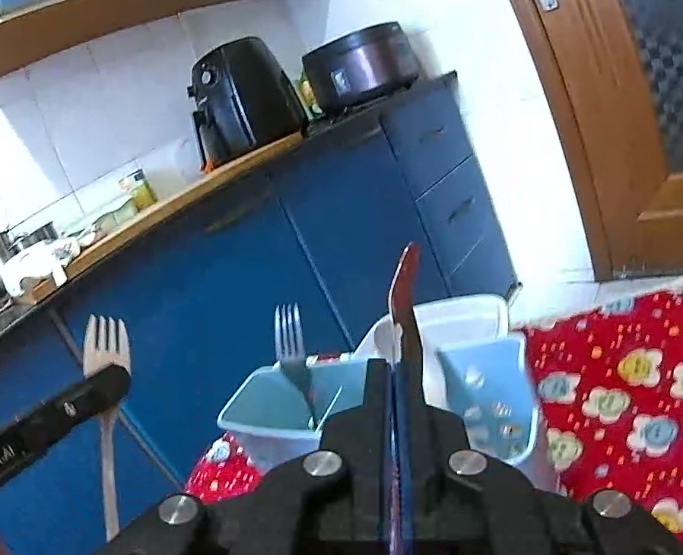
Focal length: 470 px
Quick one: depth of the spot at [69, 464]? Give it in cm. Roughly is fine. 58
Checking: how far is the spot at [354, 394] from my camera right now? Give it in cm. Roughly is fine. 30
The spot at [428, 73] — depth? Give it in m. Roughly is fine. 1.37
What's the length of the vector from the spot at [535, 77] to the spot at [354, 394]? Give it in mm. 1216
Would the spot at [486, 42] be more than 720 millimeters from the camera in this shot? yes
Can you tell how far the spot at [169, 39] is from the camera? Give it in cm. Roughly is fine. 122
